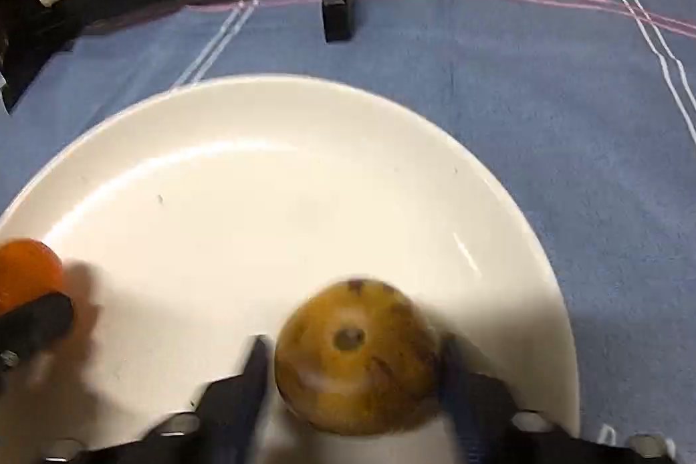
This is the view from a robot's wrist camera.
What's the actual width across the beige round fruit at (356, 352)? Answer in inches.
1.6
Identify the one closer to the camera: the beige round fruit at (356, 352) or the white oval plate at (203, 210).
beige round fruit
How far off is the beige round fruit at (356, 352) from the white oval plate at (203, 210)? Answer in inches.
4.0
